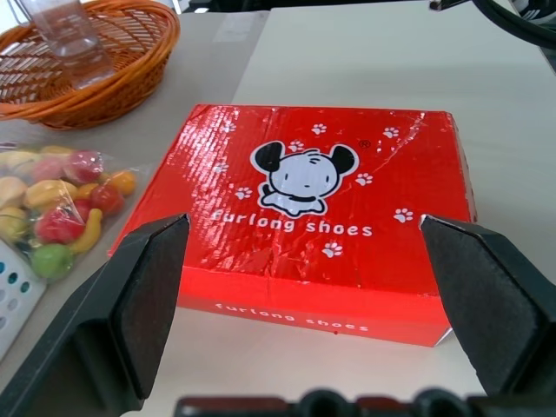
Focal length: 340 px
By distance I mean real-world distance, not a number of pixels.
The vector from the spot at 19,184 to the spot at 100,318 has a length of 295 millimeters.
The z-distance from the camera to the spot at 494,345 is 70 millimeters.
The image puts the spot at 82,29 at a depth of 386 millimeters.
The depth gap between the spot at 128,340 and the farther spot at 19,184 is 222 millimeters.
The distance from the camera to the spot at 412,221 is 186 millimeters.
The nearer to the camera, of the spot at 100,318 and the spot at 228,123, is the spot at 100,318.
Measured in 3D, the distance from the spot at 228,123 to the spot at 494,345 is 226 millimeters.
